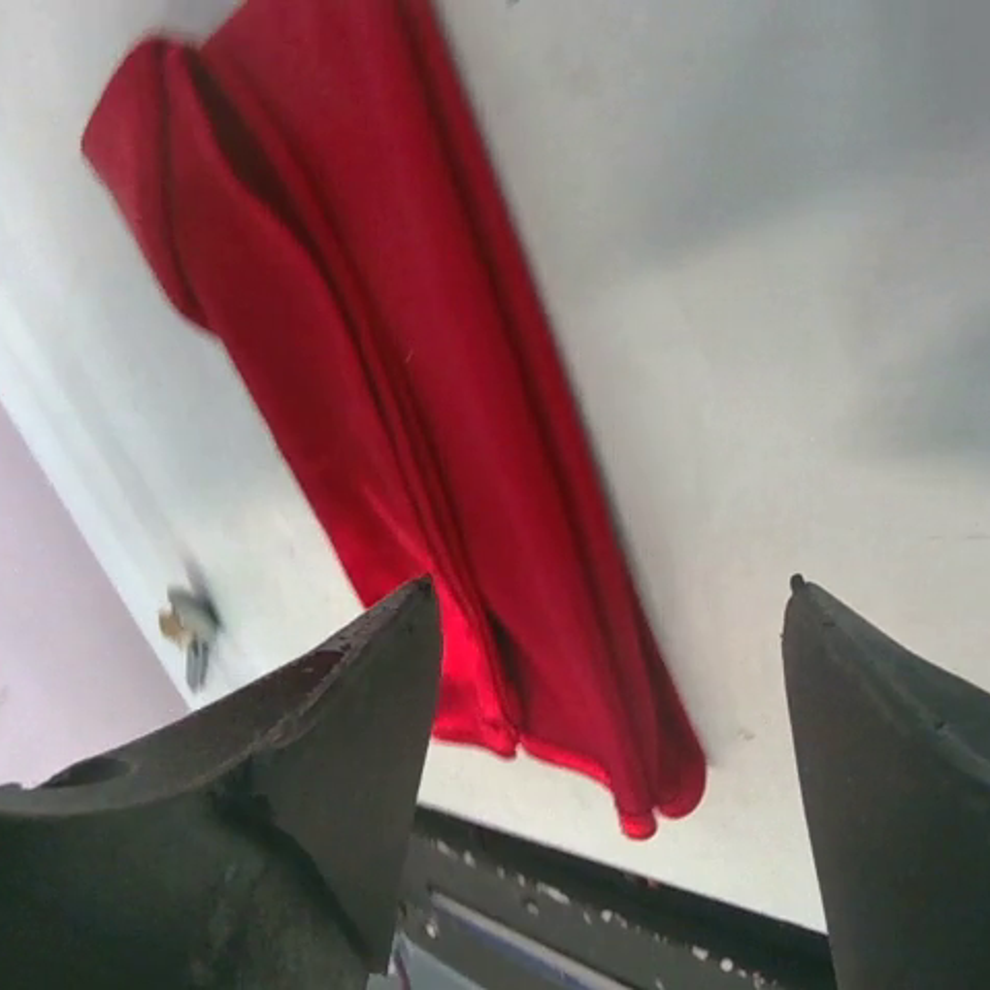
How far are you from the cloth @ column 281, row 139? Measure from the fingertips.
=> ~16.6 cm
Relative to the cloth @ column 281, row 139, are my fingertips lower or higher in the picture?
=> lower
